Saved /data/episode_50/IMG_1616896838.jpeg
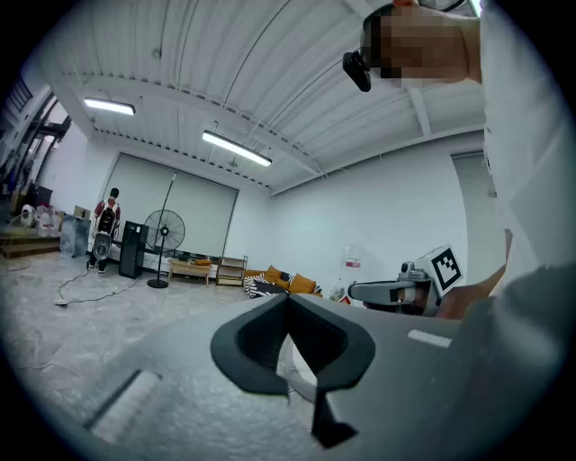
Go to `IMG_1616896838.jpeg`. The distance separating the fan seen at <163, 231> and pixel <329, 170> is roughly 3.40 m.
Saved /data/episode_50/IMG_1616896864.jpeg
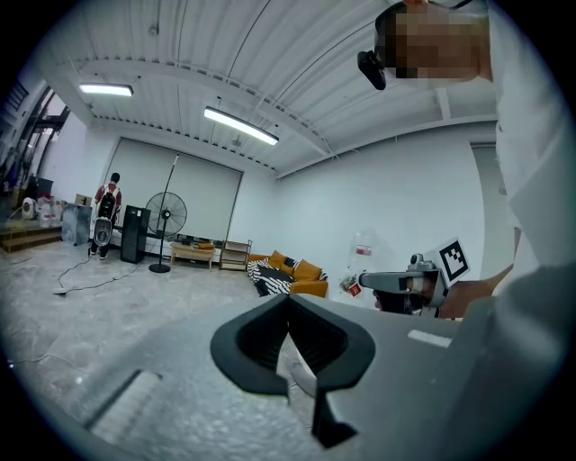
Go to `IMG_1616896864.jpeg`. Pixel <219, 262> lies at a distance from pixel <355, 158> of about 3.78 m.
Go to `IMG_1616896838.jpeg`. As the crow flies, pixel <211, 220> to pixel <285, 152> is 2.66 m.
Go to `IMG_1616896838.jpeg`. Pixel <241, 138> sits 2.15 m from the camera.
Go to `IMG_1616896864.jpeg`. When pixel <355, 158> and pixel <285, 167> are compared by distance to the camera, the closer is pixel <355, 158>.
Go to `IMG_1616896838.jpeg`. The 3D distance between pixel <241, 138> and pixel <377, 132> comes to 2.25 m.
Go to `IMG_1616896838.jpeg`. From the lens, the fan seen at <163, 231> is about 2.05 m away.
